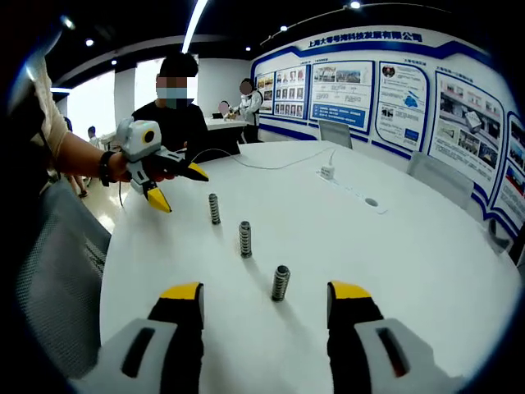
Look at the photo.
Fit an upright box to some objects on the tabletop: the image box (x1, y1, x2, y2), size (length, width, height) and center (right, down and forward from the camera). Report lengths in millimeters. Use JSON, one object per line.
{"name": "metal spring", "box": [272, 265, 290, 302], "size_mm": [15, 9, 57], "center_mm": [18, 96, 167]}
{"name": "metal spring", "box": [240, 221, 252, 259], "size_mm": [15, 8, 54], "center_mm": [-23, 60, 230]}

